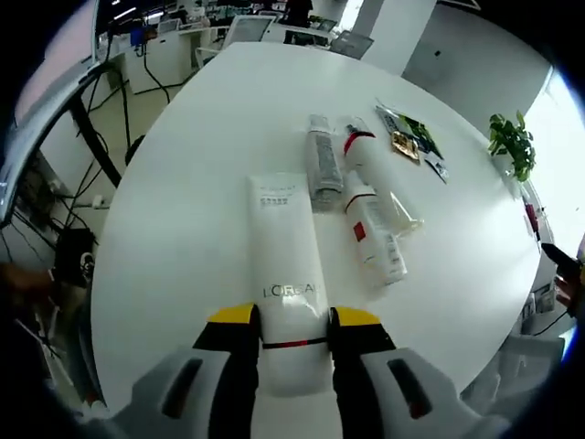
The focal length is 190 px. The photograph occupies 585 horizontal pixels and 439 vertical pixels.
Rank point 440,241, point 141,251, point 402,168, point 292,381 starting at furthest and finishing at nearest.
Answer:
point 402,168 → point 440,241 → point 141,251 → point 292,381

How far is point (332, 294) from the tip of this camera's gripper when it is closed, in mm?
42

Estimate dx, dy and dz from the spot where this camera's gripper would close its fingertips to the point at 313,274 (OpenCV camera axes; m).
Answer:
(0.013, -0.016, -0.006)

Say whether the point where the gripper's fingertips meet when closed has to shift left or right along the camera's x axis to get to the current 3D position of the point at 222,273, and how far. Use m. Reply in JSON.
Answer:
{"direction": "left", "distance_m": 0.056}

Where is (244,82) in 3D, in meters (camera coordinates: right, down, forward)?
(-0.103, -0.274, 0.305)

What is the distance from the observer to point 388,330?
0.139 m

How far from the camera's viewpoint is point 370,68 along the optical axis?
621mm

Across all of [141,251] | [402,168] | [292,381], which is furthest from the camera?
[402,168]

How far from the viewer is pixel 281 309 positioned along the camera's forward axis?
0.339ft

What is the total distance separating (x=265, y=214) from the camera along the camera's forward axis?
14.4 centimetres

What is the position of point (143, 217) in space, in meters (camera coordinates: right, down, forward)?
(-0.151, -0.002, 0.147)

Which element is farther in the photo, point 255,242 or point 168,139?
point 168,139

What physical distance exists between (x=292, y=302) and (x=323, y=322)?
0.071ft

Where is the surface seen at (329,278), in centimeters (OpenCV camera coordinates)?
(2.8, 4.9, 15.5)

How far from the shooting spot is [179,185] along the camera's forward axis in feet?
0.562

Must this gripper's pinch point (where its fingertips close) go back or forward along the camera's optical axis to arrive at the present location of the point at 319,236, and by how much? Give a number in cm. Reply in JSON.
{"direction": "forward", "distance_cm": 4.8}

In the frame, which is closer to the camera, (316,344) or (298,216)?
(316,344)

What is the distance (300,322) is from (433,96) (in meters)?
1.345

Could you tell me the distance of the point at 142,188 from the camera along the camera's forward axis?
16.0 centimetres

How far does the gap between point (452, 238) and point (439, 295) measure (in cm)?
9.6

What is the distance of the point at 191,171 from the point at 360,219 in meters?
0.178

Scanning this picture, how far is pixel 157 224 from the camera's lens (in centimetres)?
14.7

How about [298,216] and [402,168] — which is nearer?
[298,216]

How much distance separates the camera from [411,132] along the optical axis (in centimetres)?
32.1

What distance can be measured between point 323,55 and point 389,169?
715 millimetres

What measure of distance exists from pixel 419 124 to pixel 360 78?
0.261 m

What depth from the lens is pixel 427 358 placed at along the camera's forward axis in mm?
125
